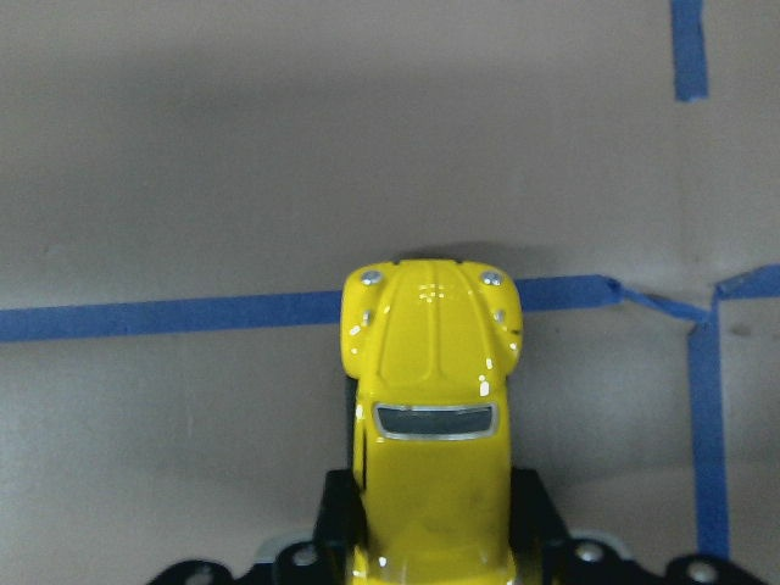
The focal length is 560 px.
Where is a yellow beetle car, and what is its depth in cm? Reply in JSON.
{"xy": [432, 328], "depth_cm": 14.3}
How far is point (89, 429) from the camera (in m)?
0.177
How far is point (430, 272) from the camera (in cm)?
15.0
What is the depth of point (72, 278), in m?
0.176
